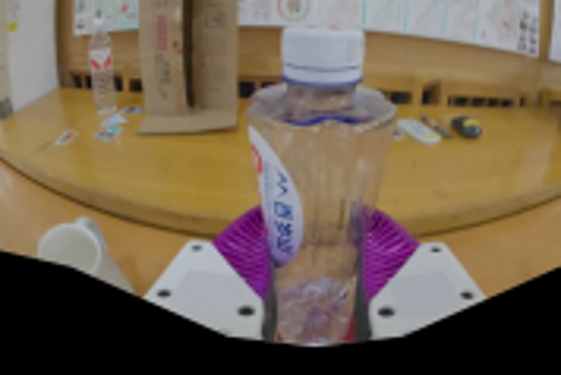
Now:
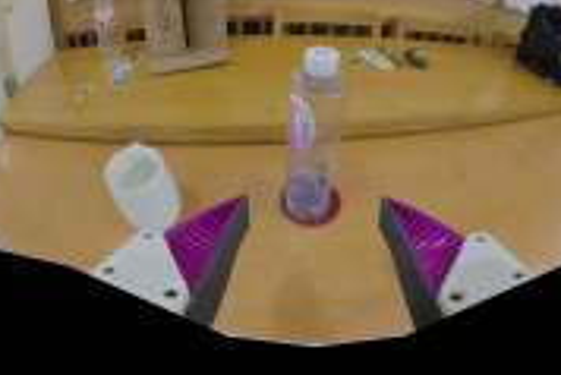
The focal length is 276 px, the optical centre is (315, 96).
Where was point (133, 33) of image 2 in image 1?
[139, 83]
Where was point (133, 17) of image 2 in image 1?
[137, 64]
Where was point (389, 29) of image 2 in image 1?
[430, 95]
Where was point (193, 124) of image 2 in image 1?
[171, 206]
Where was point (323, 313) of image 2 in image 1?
out of view
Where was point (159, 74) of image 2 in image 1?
[150, 133]
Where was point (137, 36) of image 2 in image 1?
[142, 87]
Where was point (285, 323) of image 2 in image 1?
out of view
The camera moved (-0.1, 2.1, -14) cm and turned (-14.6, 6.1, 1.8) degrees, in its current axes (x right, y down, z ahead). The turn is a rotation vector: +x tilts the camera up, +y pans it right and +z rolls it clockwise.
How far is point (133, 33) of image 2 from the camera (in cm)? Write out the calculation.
Same point in image 1: (139, 83)
Lens distortion: too large to triangulate
Depth ≈ 76.7 cm
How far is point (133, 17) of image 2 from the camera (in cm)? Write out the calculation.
Same point in image 1: (137, 64)
Lens distortion: too large to triangulate
Depth ≈ 74.5 cm
